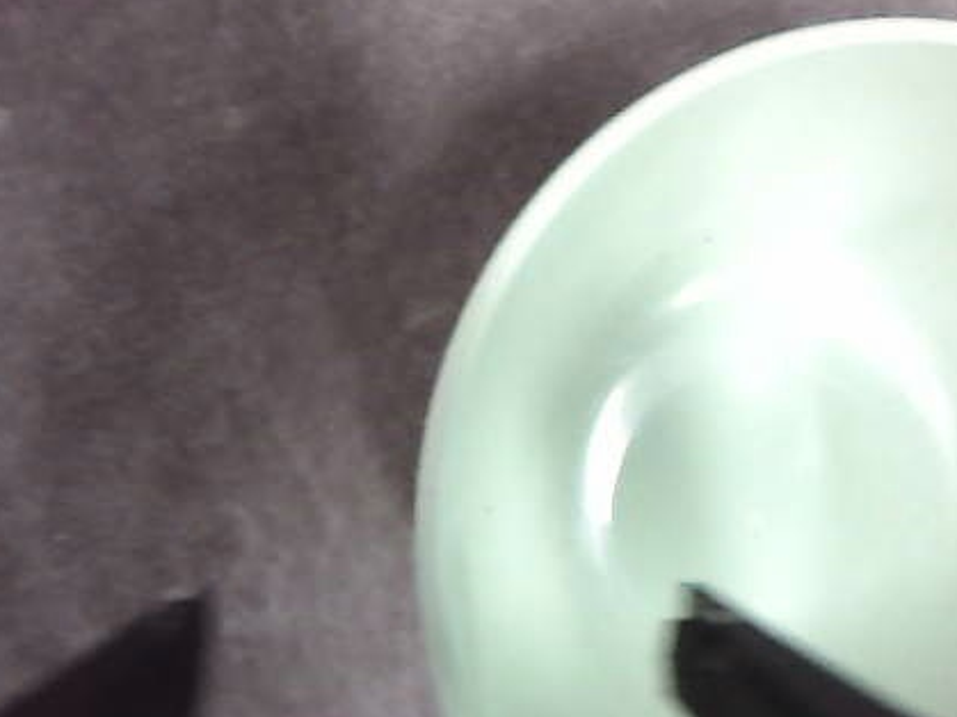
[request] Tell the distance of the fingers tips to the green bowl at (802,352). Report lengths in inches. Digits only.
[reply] 4.0
